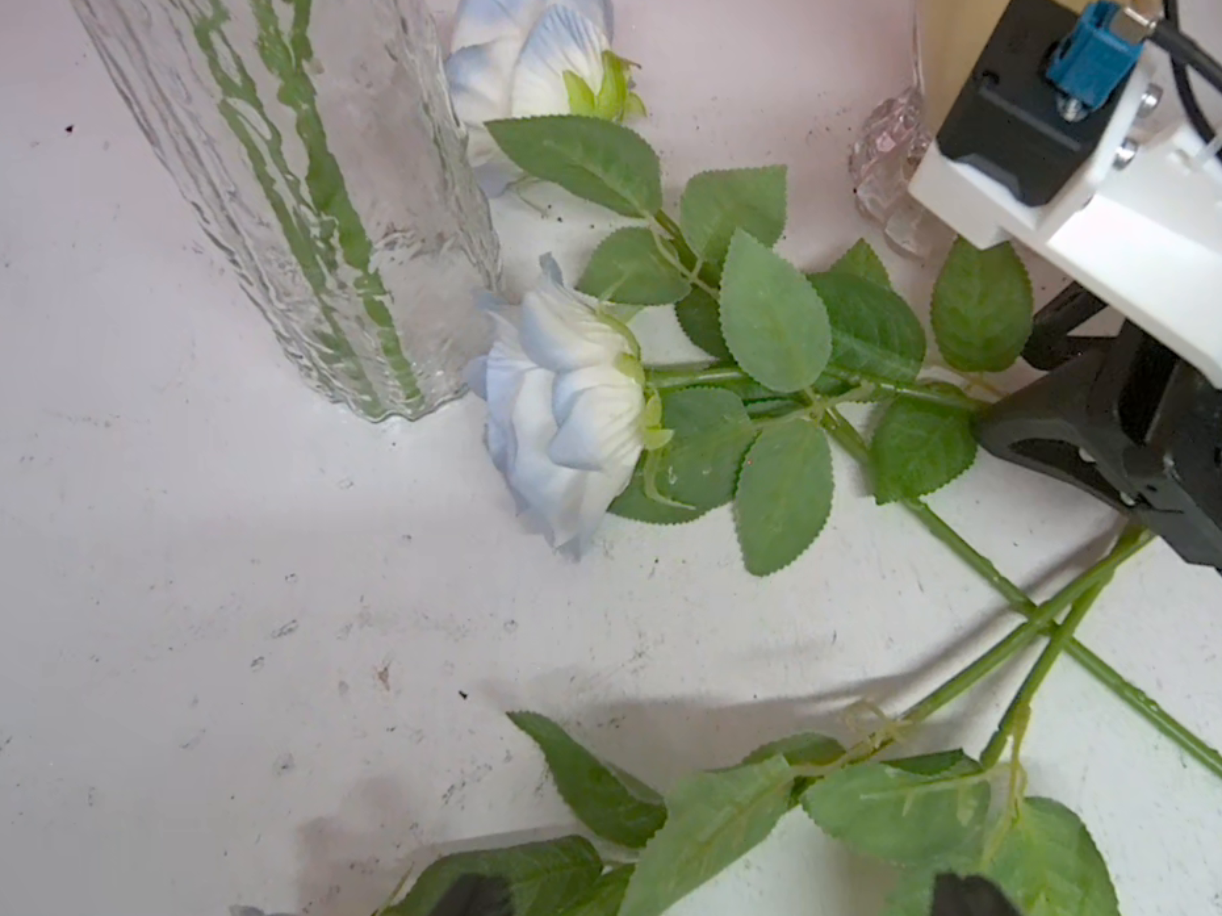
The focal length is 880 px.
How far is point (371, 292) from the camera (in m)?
0.25
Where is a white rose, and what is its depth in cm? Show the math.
Location: (565, 388)
Edges: (494, 341), (630, 477)
Size in the image = sqrt((630 - 494)^2 + (477 - 341)^2) = 192 px
Actual size ≈ 5.3 cm
Distance = focal length * actual size / size in the image = 880 * 5.3 / 192 = 24.3 cm
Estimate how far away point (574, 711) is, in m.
0.27
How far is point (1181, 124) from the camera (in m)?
0.20
